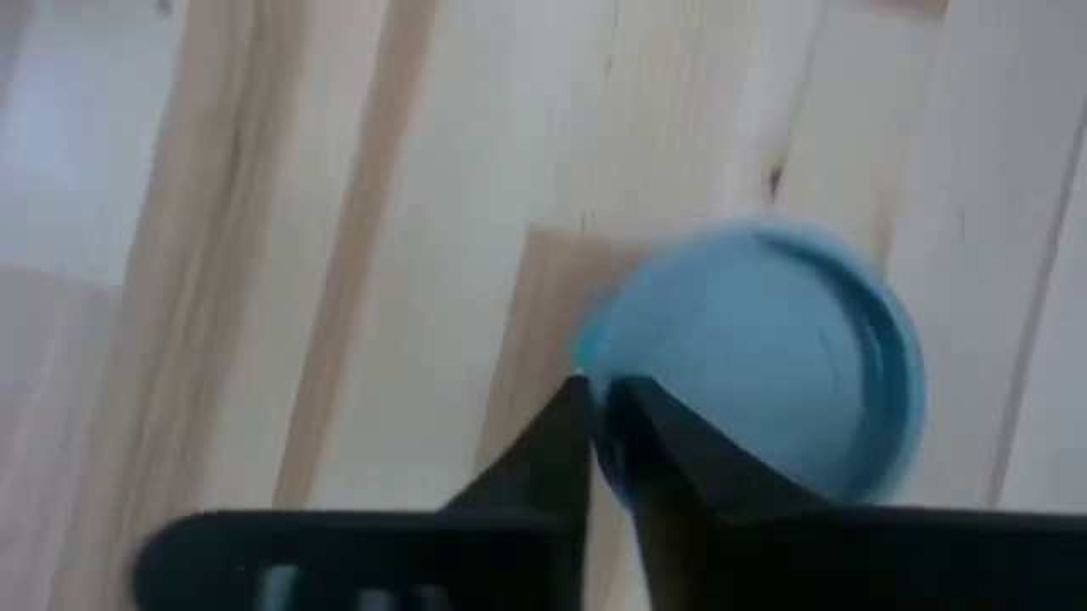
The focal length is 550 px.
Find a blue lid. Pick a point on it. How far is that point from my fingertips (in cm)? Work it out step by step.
Where the fingertips would meet: pixel (601, 400), depth ≈ 10.9 cm
Blue lid: pixel (766, 367), depth ≈ 11.0 cm
Forward = object depth − fingertip depth = 11.0 − 10.9 = 0.1 cm
Right of the fingertips ≈ 3.4 cm
Down from the fingertips ≈ -0.6 cm
Distance = √(forward² + right² + down²) = √(0.1² + 3.4² + (-0.6)²) = 3.5 cm
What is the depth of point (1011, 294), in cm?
13.0
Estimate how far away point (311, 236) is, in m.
0.117
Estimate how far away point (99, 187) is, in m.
0.114
